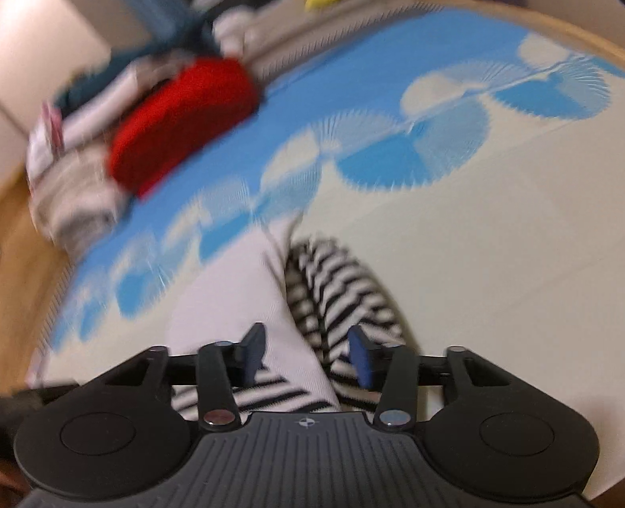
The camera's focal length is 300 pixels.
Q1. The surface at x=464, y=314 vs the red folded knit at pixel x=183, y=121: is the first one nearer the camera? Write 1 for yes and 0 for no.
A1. 1

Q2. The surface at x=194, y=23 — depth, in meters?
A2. Roughly 0.697 m from the viewpoint.

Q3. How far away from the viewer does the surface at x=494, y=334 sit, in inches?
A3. I'd estimate 8.3 in.

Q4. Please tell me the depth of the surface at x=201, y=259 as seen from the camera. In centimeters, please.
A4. Somewhere near 51.8 cm.

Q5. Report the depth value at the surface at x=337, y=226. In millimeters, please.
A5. I'd estimate 384 mm.

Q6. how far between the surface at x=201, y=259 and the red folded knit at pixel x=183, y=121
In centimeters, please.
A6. I get 53.5 cm.

